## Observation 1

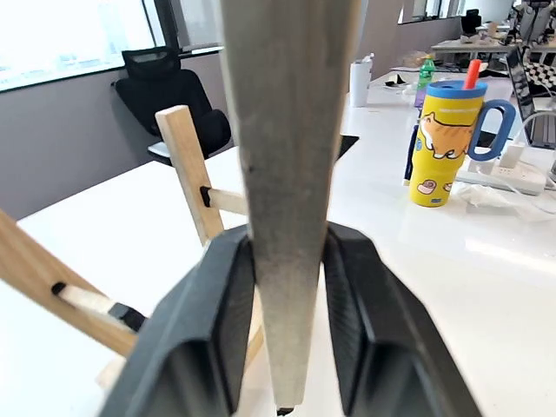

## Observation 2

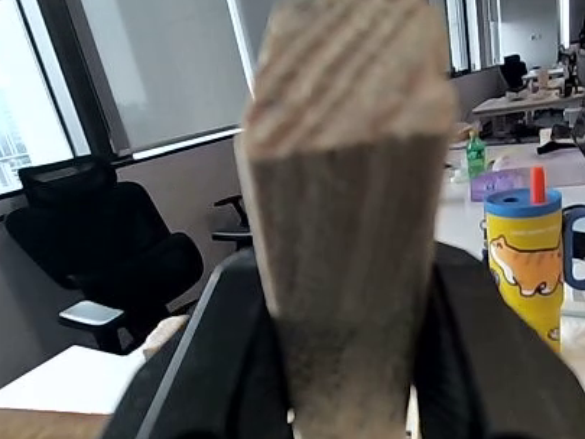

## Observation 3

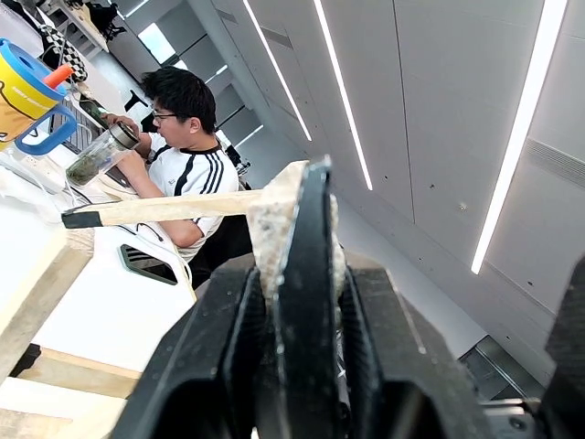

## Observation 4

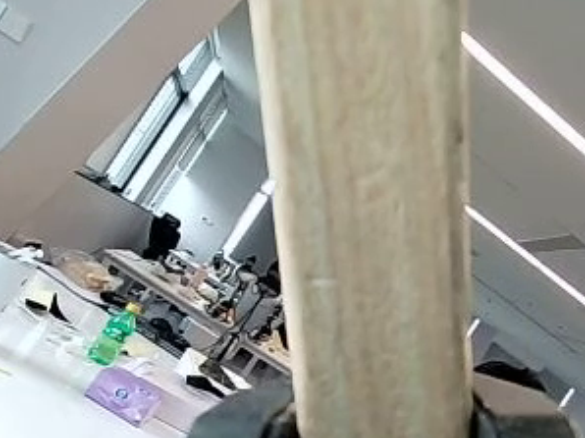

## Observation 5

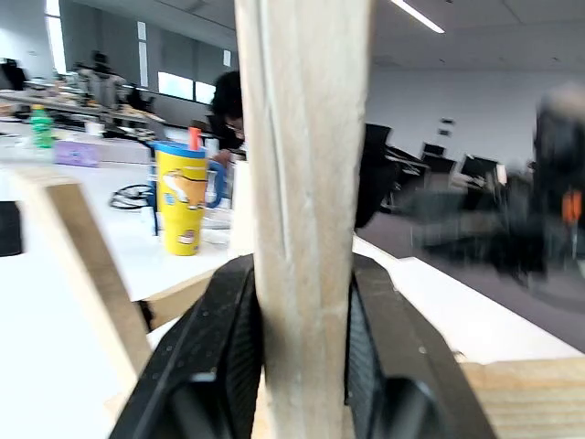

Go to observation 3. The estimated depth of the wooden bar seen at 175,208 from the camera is 12.6 centimeters.
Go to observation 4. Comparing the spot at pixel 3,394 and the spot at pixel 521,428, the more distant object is the spot at pixel 3,394.
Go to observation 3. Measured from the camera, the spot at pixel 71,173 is 66.9 centimeters away.
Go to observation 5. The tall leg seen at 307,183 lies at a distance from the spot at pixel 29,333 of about 43.5 centimeters.
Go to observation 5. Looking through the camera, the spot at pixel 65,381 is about 28.3 centimeters away.
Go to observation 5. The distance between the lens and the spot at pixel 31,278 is 41.3 centimeters.
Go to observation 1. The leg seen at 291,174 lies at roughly 6.8 centimeters from the camera.
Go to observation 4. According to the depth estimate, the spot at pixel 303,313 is 7.3 centimeters from the camera.
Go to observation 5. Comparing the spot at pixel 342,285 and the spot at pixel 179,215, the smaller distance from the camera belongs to the spot at pixel 342,285.
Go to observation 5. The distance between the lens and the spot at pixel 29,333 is 32.6 centimeters.
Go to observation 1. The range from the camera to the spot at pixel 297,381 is 14.6 centimeters.
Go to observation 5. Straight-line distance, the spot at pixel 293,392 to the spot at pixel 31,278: 52.3 centimeters.
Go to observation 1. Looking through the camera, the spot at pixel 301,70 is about 5.4 centimeters away.
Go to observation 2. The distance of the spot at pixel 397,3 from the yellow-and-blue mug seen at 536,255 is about 48.1 centimeters.
